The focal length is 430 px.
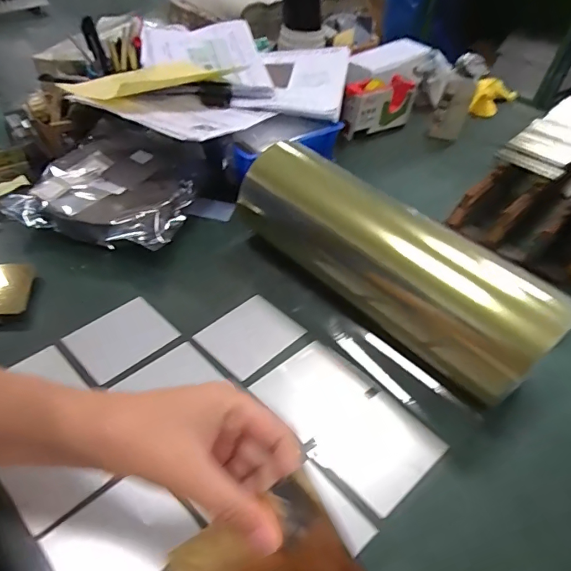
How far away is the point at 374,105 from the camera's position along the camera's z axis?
80.5 centimetres

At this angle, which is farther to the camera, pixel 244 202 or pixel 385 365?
pixel 244 202

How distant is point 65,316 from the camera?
46.7 centimetres

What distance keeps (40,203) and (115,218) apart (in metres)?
0.122

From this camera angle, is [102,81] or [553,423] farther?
[102,81]

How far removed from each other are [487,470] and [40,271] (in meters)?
0.532

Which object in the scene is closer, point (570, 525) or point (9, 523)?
point (9, 523)

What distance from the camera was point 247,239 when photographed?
59.2 centimetres

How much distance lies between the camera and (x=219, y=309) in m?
0.496

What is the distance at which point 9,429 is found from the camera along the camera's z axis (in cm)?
24.0

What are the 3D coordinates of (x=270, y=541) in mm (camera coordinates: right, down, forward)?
(-8, 129, 204)

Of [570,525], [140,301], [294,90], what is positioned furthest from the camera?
[294,90]

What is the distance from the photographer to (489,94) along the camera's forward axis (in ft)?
3.015

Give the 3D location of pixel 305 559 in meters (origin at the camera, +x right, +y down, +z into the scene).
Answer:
(0.018, 0.256, 0.380)

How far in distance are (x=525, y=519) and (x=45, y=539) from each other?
389 mm

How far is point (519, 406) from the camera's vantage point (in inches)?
16.98

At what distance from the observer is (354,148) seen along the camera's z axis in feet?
2.687

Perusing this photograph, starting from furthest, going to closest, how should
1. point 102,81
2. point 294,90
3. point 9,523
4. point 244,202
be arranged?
point 294,90 > point 102,81 > point 244,202 > point 9,523

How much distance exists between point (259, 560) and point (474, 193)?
50.8 cm

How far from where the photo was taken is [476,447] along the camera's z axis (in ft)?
1.310

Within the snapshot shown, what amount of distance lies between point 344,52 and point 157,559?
831mm

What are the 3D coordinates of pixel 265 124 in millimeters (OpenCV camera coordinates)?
(-35, -239, 692)

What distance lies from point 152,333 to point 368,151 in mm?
554
